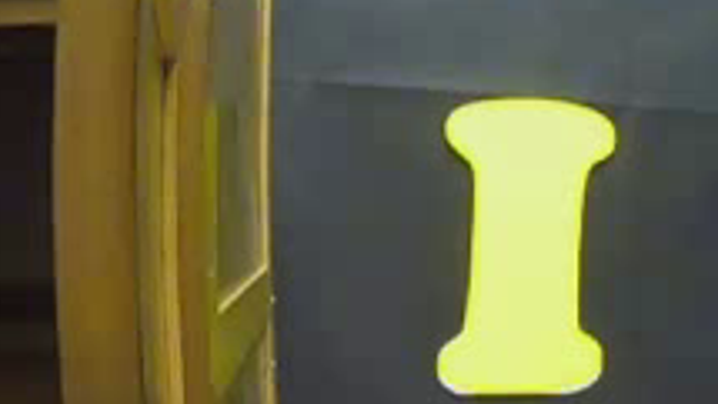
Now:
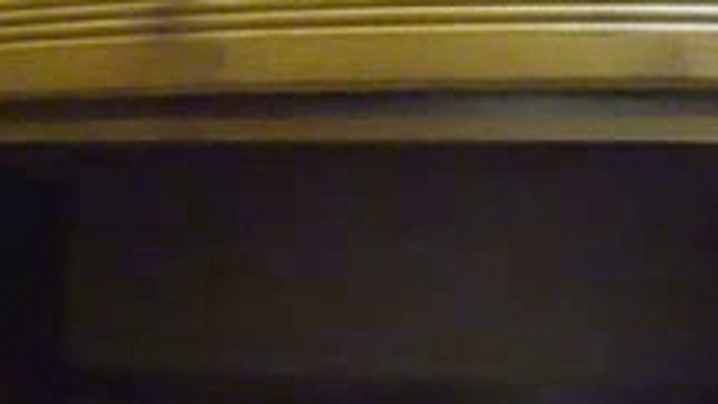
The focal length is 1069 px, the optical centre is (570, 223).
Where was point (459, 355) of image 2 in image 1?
out of view
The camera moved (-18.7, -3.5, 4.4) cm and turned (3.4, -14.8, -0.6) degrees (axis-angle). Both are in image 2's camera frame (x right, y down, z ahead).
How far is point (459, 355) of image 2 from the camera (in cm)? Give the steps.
Match in image 1: out of view, so can't triangulate
Depth ≈ 75.0 cm
